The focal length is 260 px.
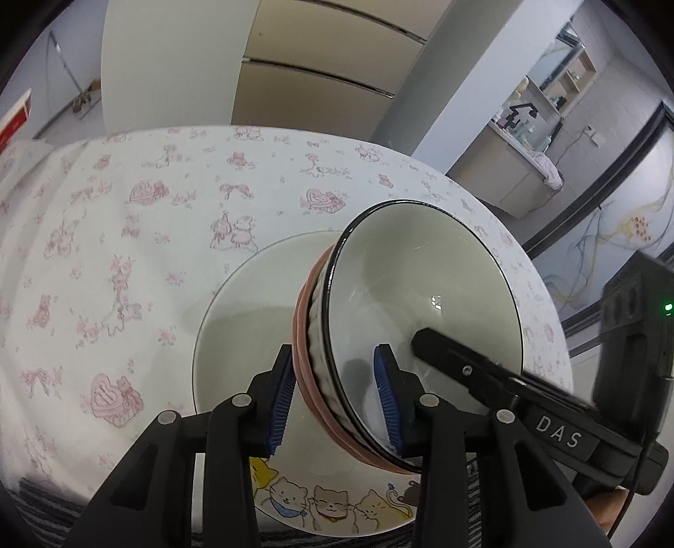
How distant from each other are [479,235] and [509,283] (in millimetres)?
94

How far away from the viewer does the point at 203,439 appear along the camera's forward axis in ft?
0.21

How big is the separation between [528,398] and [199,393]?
0.14 m

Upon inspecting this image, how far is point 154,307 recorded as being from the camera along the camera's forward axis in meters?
0.16

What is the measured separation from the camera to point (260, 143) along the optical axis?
29.2cm

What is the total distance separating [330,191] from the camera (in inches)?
11.33

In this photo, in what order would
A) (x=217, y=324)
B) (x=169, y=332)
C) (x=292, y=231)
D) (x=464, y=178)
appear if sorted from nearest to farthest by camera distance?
(x=217, y=324), (x=169, y=332), (x=292, y=231), (x=464, y=178)

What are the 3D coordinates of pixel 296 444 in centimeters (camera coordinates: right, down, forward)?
(-2.4, 9.6, 13.2)

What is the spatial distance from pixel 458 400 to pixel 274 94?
2.944 feet

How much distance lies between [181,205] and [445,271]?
230 mm

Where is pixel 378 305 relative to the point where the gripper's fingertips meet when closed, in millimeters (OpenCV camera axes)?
(23, -23, 11)

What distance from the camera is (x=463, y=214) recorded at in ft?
1.30

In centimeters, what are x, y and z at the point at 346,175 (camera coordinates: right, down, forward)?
(1.3, -14.2, 31.7)

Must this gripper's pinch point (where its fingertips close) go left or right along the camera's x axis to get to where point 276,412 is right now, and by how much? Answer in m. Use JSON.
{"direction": "left", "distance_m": 0.020}

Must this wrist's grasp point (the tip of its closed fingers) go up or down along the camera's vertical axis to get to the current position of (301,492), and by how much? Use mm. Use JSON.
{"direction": "down", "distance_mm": 81}

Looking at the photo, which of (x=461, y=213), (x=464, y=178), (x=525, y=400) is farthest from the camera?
(x=464, y=178)

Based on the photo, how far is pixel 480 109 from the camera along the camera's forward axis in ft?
2.55

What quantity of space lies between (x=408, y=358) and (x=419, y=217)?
0.08 meters

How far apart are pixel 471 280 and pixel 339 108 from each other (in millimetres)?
845

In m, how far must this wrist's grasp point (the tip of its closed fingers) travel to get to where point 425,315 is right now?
0.06

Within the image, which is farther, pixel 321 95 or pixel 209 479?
pixel 321 95

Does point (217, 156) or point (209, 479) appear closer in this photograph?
point (209, 479)

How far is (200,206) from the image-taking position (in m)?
0.21

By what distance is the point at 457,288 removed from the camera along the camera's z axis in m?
0.14

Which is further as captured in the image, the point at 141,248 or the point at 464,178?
the point at 464,178

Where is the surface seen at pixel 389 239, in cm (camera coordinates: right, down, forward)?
(2.6, -2.2, 12.4)

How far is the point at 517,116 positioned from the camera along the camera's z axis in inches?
42.21
